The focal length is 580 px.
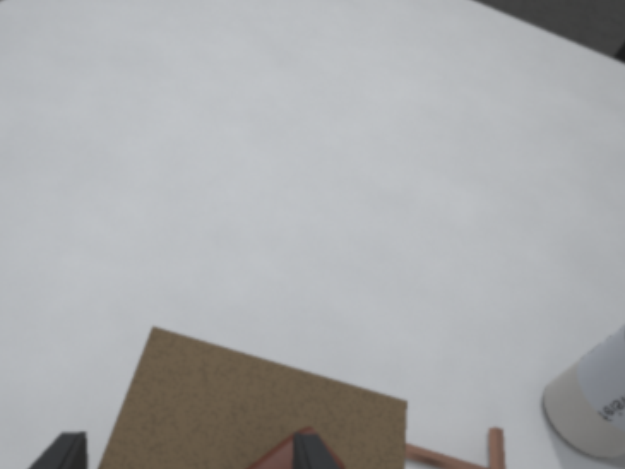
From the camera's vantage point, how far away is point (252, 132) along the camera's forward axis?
0.469 metres

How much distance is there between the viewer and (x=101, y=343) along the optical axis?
0.307m

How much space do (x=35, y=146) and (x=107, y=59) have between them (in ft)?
0.413

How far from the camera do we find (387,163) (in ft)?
1.603

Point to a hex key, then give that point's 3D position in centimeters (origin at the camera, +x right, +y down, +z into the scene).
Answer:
(466, 468), at (8.2, 12.6, 31.4)

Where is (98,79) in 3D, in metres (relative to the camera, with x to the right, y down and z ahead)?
(-0.175, -0.126, 0.462)

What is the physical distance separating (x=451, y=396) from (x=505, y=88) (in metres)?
0.375

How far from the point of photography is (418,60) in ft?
2.016

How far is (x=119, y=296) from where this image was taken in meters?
0.330

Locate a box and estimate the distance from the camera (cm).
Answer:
(201, 456), 18.9 cm

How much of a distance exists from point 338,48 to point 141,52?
0.194 m

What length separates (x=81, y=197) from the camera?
0.374 m

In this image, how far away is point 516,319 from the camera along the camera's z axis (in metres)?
0.410

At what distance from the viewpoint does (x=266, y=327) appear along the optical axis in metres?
0.346

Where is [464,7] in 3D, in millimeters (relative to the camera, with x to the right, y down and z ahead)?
(169, -257, 724)
